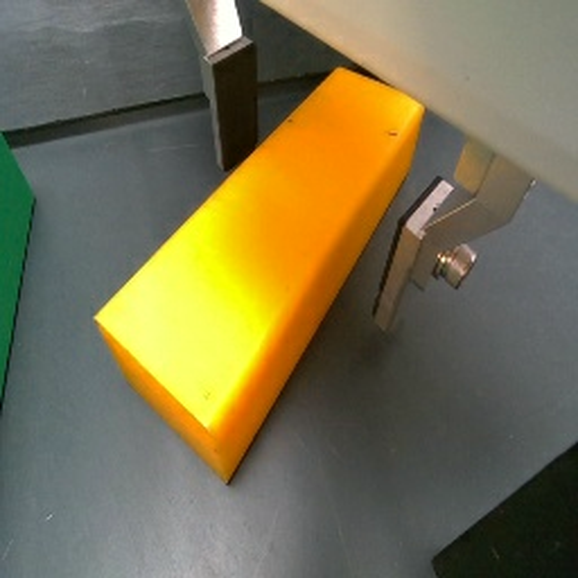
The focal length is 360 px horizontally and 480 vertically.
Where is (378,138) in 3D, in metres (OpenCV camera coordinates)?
(0.041, -0.049, 0.151)

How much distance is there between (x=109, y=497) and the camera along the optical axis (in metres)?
0.110

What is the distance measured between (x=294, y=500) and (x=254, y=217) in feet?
0.236

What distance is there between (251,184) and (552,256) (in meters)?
0.140

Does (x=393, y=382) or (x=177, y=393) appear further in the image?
(x=393, y=382)

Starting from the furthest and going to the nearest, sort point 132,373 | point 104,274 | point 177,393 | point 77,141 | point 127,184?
point 77,141 > point 127,184 > point 104,274 > point 132,373 > point 177,393

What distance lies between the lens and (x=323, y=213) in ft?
0.420

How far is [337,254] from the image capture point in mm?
127

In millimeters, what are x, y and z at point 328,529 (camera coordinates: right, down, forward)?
(14, 54, 106)

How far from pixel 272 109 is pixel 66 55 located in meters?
0.120

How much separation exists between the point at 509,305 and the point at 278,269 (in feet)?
0.336

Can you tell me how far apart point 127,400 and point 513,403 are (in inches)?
5.47

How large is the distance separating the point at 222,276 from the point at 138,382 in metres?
0.038

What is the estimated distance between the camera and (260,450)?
0.387 ft

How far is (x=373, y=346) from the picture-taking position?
138 millimetres

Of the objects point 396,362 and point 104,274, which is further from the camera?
point 104,274

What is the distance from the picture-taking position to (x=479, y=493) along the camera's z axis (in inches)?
4.37

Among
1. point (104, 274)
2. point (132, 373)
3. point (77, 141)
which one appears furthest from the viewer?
point (77, 141)

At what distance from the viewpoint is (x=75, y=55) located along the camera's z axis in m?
0.202

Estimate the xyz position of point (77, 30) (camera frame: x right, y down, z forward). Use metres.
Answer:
(-0.117, -0.112, 0.201)

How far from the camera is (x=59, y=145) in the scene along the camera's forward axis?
0.676ft

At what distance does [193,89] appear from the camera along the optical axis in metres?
0.216

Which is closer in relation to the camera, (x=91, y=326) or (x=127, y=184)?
(x=91, y=326)
